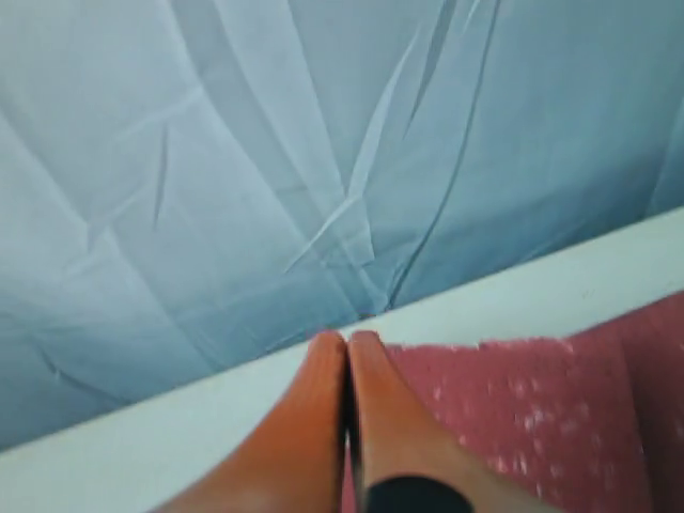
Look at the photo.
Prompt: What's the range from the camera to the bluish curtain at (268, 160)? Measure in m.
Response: The bluish curtain at (268, 160) sits about 0.298 m away.

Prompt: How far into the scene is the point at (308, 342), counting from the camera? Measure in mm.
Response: 368 mm or so.

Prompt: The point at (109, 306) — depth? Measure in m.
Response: Roughly 0.338 m.

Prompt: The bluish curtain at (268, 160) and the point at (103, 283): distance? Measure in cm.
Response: I'd say 12.9 cm.

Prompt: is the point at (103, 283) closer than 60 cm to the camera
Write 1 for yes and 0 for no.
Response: 1

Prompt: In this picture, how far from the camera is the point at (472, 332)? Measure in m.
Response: Roughly 0.349 m from the viewpoint.

